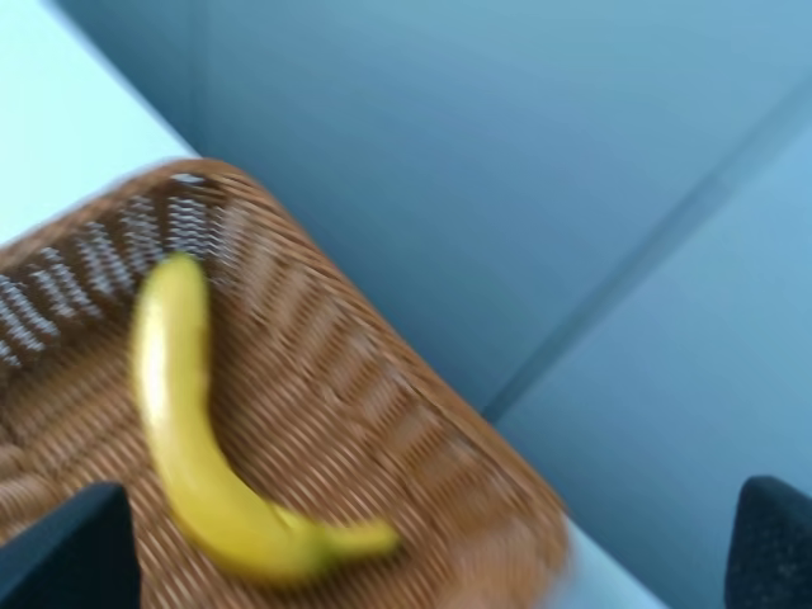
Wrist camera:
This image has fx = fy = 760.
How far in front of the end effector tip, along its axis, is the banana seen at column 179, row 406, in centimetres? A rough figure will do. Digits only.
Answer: 22
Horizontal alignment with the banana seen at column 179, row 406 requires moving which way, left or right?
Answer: left
